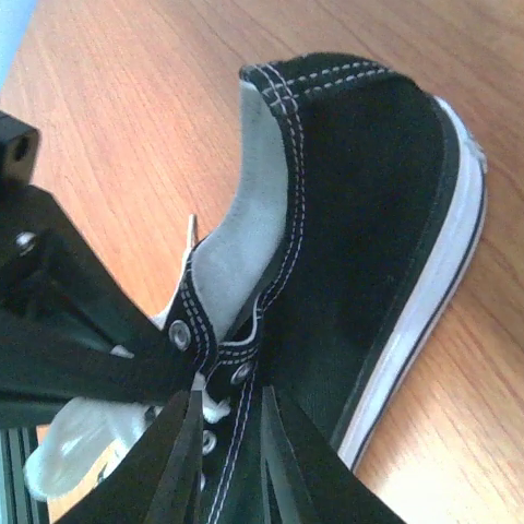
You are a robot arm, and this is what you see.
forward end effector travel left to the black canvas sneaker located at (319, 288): 4 centimeters
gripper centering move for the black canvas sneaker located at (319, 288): right: 3 centimeters, up: 1 centimeter
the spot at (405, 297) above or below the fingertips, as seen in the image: above
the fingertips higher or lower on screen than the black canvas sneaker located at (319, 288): lower
